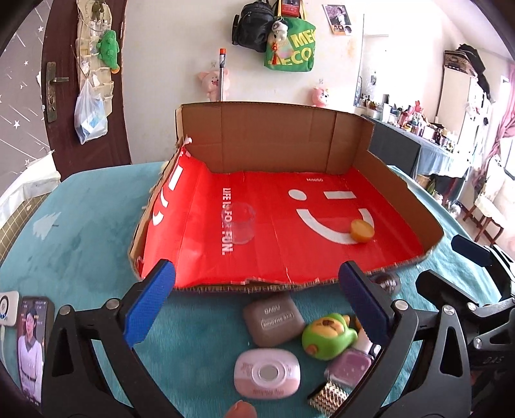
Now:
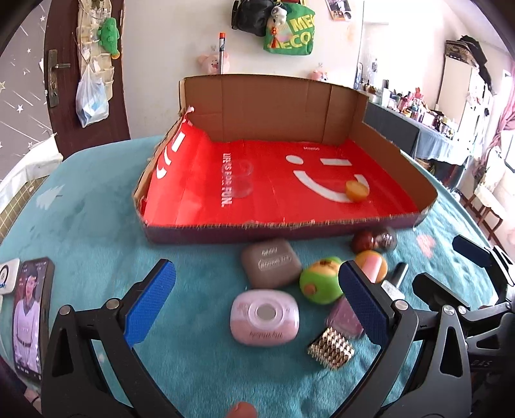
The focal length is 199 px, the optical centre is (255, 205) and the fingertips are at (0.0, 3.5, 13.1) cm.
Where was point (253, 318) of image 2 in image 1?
[256, 378]
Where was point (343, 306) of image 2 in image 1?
[343, 362]
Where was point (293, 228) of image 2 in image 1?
[297, 289]
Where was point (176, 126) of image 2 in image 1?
[173, 160]
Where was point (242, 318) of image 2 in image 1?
[246, 377]
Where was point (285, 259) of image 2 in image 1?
[288, 317]
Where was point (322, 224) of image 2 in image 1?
[326, 282]
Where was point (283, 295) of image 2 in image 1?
[285, 354]
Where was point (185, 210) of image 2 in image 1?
[184, 261]
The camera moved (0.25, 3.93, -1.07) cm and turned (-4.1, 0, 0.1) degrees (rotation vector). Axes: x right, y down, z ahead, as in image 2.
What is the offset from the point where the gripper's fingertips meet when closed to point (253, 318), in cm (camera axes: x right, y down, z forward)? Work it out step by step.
Match in image 1: (256, 378)
Lens distortion: too large to triangulate
Depth ≈ 12.3 cm
Right of the camera ≈ -0.2 cm
Down from the camera ≈ 7.9 cm
From the fingertips = (right, down, depth) - fingertips = (-0.2, 7.9, 12.3) - (0.0, 3.5, 13.1) = (-0.2, 4.4, -0.8) cm
If I closed now, would that point be between the fingertips? no
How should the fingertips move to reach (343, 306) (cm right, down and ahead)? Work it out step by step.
Match in image 1: (343, 362)
Lens distortion: too large to triangulate
Depth ≈ 13.1 cm
Right of the camera ≈ 6.9 cm
Down from the camera ≈ 8.0 cm
From the fingertips = (right, down, depth) - fingertips = (6.9, 8.0, 13.1) - (0.0, 3.5, 13.1) = (6.9, 4.5, 0.0) cm
If I closed now, would that point be between the fingertips? no
